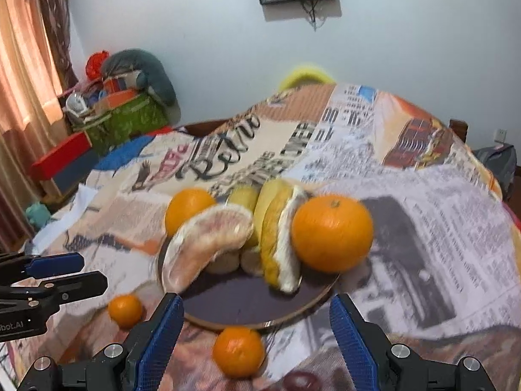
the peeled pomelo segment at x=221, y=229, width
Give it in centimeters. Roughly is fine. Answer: 4 centimeters
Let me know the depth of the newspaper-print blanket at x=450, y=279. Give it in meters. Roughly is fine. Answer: 0.20 meters
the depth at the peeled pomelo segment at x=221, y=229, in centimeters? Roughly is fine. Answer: 23 centimeters
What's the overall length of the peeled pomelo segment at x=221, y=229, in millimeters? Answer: 98 millimeters
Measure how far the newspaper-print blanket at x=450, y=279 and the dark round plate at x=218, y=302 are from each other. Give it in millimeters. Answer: 225 millimeters
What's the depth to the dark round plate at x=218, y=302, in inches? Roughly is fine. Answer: 9 inches
